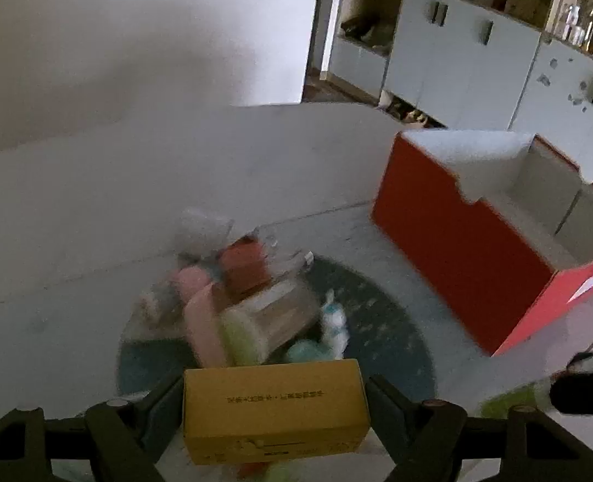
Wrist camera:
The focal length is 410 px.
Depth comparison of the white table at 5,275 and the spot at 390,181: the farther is the spot at 390,181.
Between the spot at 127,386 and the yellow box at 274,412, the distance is 18.2 centimetres.
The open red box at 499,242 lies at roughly 30.1 centimetres from the camera.
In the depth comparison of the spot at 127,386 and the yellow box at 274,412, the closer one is the yellow box at 274,412.
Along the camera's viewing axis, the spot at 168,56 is 112.4 centimetres out.
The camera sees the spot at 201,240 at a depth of 34.4 centimetres.
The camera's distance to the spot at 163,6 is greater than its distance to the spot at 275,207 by 55.6 centimetres.
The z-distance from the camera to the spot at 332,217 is 45.6 centimetres.
